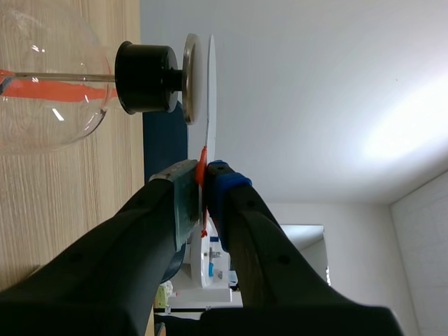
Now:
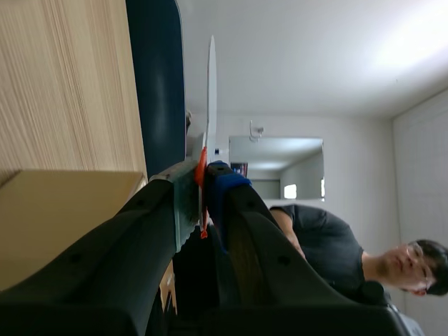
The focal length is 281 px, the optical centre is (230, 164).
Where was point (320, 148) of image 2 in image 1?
[321, 235]
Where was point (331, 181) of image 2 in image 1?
[336, 271]
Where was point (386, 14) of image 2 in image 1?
[368, 114]
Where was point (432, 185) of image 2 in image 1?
[443, 275]
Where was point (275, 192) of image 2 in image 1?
hidden
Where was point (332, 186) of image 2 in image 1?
[338, 276]
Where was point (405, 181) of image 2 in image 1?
[414, 271]
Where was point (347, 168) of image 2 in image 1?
[351, 256]
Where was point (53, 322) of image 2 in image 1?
on the gripper
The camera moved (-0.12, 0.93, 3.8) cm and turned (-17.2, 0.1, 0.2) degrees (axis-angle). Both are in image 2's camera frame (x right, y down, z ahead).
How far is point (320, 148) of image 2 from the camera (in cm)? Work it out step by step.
Match in image 1: (321, 235)
Lens distortion: small
With the camera's turn undone = (321, 235) rotated by (17.2, -0.1, -0.2) degrees = (318, 149)
Disparity in x = 318 − 320 = -2 px, too small to triangulate
Depth ≈ 260.8 cm
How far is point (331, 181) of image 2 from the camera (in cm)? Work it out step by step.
Match in image 1: (336, 271)
Lens distortion: small
With the camera's turn undone = (336, 271) rotated by (17.2, -0.1, -0.2) degrees = (329, 182)
Disparity in x = 329 − 331 = -2 px, too small to triangulate
Depth ≈ 252.9 cm
